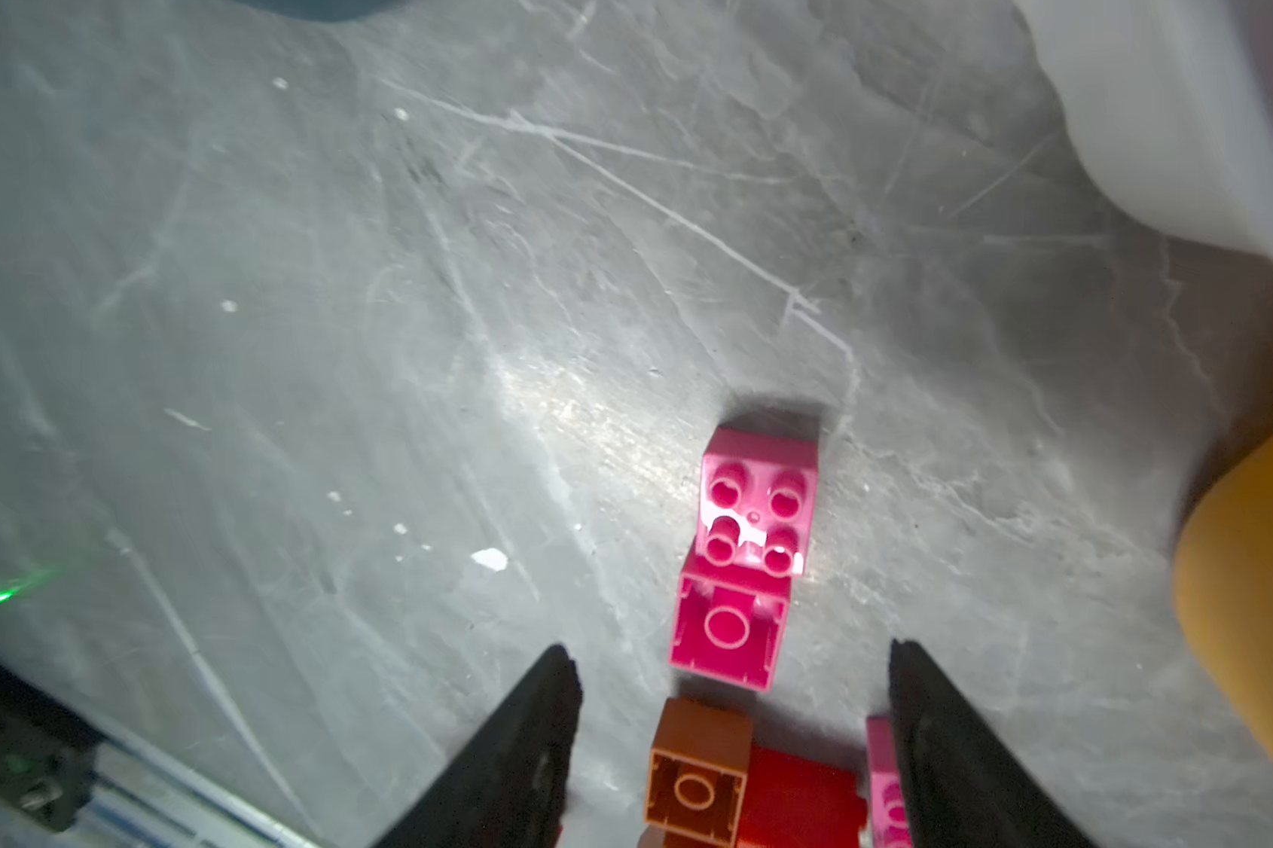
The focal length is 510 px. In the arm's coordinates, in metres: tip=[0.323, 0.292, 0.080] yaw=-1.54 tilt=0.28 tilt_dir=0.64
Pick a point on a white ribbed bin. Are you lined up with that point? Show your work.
White ribbed bin: at (1223, 143)
Spot straight below the gripper: (759, 539)
Offset right in the image ≈ 0.063 m
Offset up in the image ≈ 0.085 m
Image right, in the arm's axes = (cos(yaw), sin(yaw)) = (cos(-1.54), sin(-1.54)) = (0.031, -1.000)
Image up, in the arm's axes = (-sin(yaw), cos(yaw)) = (1.000, 0.031)
Move = offset right × image right + offset up × image up = 0.063 × (0.031, -1.000) + 0.085 × (1.000, 0.031) = (0.087, -0.060) m
Target = tip + move = (0.323, 0.292) + (0.087, -0.060) = (0.410, 0.232) m
Length of the move = √(0.087² + (-0.060)²) = 0.106 m
Lined up (within 0.02 m)? 0.106 ≥ 0.02, so no
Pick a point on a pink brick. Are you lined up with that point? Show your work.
Pink brick: at (731, 614)
Spot straight below the gripper: (759, 539)
Offset right in the image ≈ -0.008 m
Offset up in the image ≈ -0.027 m
Image right, in the arm's axes = (cos(yaw), sin(yaw)) = (cos(-1.54), sin(-1.54)) = (0.031, -1.000)
Image up, in the arm's axes = (-sin(yaw), cos(yaw)) = (1.000, 0.031)
Move = offset right × image right + offset up × image up = -0.008 × (0.031, -1.000) + (-0.027) × (1.000, 0.031) = (-0.027, 0.007) m
Target = tip + move = (0.323, 0.292) + (-0.027, 0.007) = (0.296, 0.299) m
Length of the move = √((-0.027)² + 0.007²) = 0.028 m
Lined up (within 0.02 m)? 0.028 ≥ 0.02, so no
